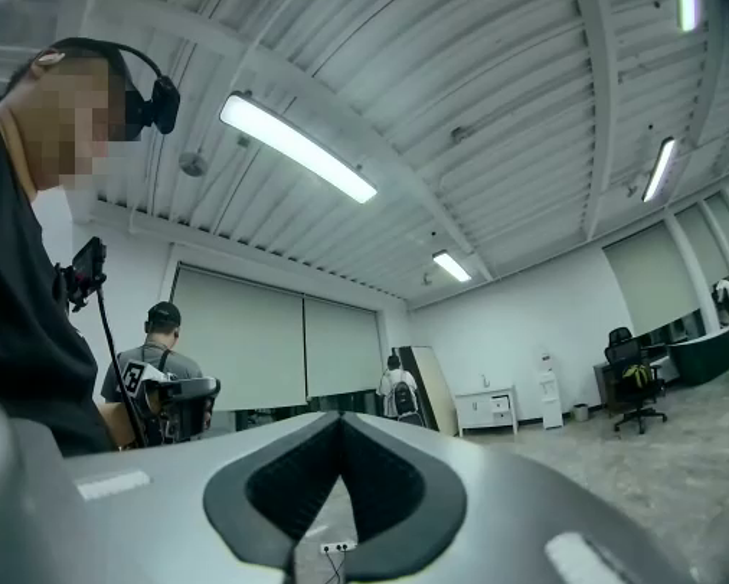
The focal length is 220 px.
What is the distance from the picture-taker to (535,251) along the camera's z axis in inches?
139.90

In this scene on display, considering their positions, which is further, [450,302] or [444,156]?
[450,302]

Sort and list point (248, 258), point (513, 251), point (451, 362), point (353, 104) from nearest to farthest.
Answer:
point (353, 104) < point (248, 258) < point (513, 251) < point (451, 362)

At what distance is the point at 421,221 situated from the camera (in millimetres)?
2610

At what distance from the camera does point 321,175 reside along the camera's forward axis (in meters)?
1.45

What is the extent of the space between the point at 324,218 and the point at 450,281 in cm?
314.9

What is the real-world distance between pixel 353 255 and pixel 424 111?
2.05 meters

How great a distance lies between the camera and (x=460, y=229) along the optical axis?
2.56 m

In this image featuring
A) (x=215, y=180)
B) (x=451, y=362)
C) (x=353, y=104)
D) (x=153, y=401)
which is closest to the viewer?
(x=153, y=401)

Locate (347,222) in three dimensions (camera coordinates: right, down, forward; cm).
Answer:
(-18.7, -80.7, 247.6)

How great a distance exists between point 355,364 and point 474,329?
256.6cm

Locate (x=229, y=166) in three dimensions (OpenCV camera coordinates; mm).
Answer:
(-1127, -1094, 1533)

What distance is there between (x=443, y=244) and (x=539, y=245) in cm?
205.8

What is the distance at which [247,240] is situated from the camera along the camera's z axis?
8.114 ft

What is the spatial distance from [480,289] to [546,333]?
1568mm

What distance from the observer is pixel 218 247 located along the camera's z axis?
7.384 ft

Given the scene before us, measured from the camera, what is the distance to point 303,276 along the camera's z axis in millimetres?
3106

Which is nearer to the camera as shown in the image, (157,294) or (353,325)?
(157,294)

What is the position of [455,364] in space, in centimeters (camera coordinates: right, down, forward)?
(195.3, 150.1, 430.7)

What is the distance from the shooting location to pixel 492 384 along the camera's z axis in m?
3.72

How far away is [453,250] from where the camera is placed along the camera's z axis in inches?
129.65

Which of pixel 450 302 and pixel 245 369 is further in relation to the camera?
pixel 450 302

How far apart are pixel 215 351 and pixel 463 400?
403.8 centimetres
